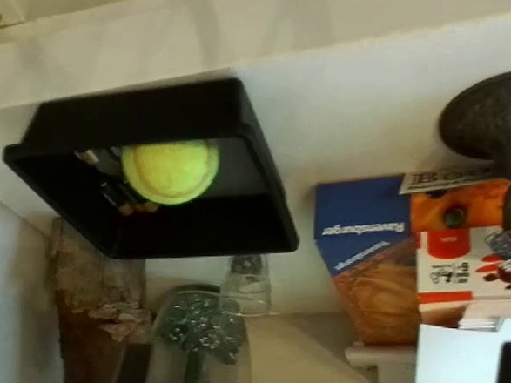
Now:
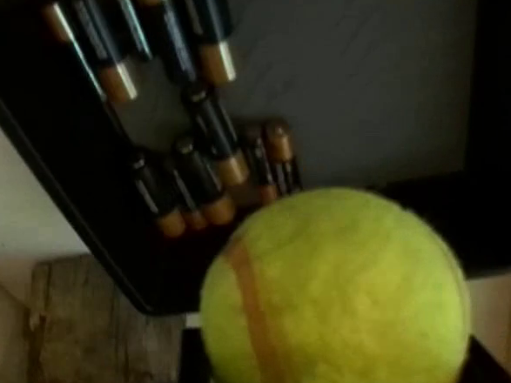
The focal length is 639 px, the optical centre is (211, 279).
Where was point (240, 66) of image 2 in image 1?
hidden
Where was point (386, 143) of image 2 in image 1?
[233, 179]
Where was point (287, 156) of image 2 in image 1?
hidden
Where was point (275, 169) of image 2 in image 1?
hidden
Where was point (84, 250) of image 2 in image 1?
hidden
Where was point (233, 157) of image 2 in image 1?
hidden
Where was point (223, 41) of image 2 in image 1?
hidden
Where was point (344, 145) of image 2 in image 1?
hidden
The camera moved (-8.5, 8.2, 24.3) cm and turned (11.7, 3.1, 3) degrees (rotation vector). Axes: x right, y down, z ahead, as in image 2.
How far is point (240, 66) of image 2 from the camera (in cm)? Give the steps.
Same point in image 1: hidden, so can't triangulate
Estimated depth ≈ 22.6 cm
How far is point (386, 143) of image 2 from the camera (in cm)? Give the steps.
Same point in image 1: (233, 179)
Lens distortion: small
Without the rotation = (233, 179) rotated by (-11.7, -3.1, -3) degrees = (196, 310)
Shift in x = 196 − 386 = -190 px
Pixels from centre = 196 − 211 = -15 px
Depth = (focal length × move right − pixels from centre × move ahead) ÷ shift = (639 × (-8.5) − (-15) × 24.3) ÷ (-190) = (-5431.5 − (-364.5)) ÷ (-190) = -5067 ÷ (-190) = 26.7 cm
